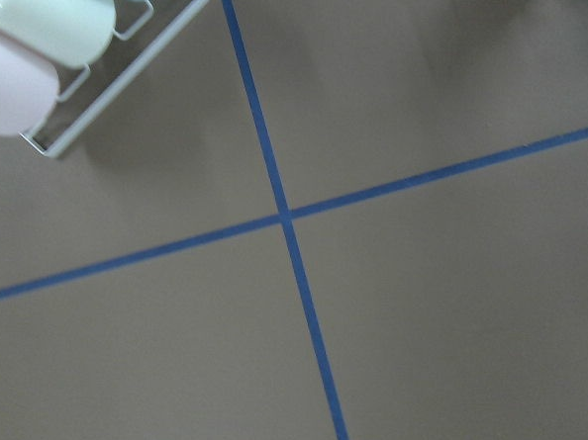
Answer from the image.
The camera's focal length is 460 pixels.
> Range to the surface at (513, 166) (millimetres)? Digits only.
412
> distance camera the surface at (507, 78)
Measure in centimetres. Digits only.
41.6
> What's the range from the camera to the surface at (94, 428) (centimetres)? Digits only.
39.3
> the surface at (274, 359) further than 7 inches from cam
yes
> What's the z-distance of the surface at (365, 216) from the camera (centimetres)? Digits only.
40.7
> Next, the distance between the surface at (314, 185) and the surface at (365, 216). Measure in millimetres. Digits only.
53
